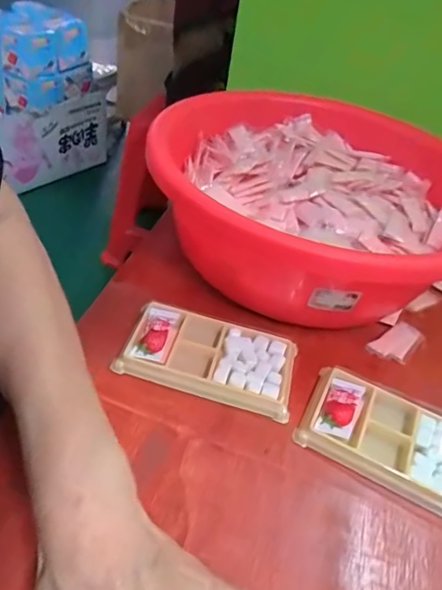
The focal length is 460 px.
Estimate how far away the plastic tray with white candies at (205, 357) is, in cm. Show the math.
Endpoints: (130, 334), (290, 383)
Actual size ≈ 13.6 cm
Size in the image = √((290 − 130)² + (383 − 334)²) = 167 px
Distance = focal length × actual size / size in the image = 460 × 13.6 / 167 = 37.5 cm
